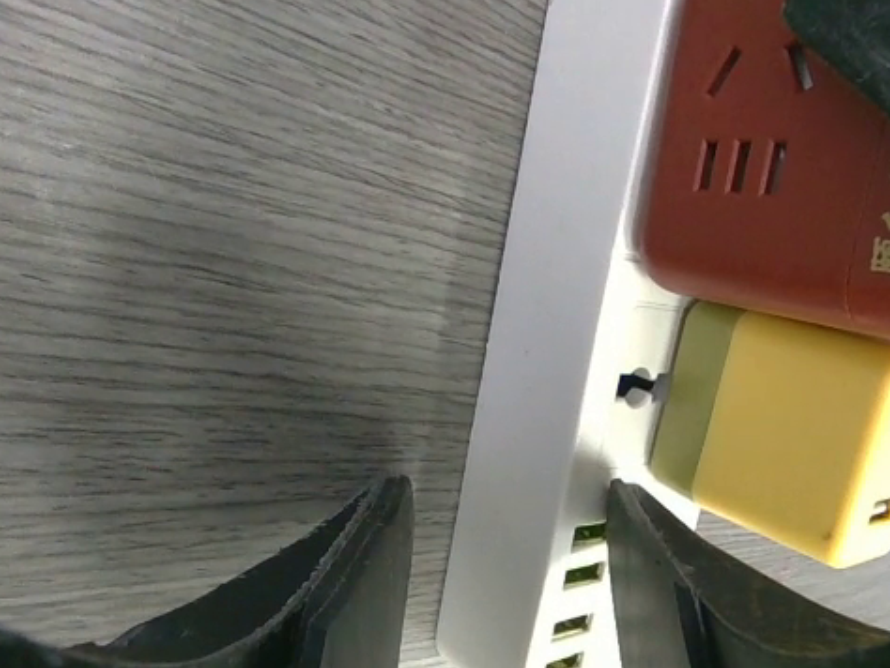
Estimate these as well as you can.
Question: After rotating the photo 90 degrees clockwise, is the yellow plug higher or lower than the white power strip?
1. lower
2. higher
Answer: 1.

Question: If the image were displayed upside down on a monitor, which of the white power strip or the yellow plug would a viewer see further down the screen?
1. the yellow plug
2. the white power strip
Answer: 1.

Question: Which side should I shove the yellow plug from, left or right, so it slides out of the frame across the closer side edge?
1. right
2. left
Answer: 2.

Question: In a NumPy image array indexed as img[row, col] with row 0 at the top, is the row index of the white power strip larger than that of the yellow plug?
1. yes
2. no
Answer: 1.

